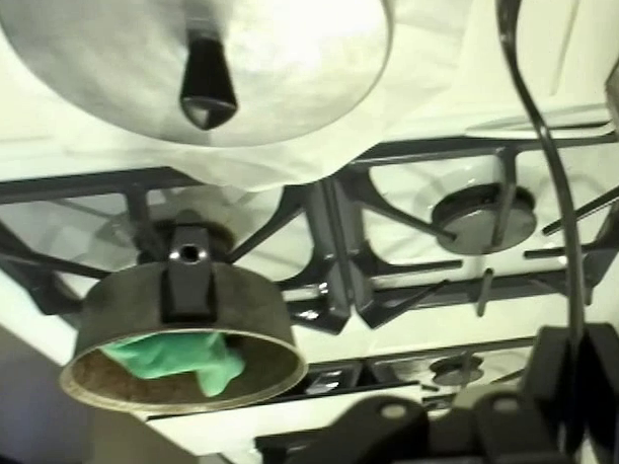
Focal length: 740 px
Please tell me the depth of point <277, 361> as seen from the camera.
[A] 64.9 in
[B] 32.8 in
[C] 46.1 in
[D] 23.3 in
D
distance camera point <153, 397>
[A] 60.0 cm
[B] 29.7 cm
A
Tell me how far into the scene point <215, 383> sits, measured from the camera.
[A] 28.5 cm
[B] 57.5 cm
B
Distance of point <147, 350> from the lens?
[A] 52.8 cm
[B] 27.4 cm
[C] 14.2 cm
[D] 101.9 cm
A
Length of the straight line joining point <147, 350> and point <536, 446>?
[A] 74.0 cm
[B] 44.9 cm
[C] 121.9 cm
B
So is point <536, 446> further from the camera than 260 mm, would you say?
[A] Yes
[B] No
B
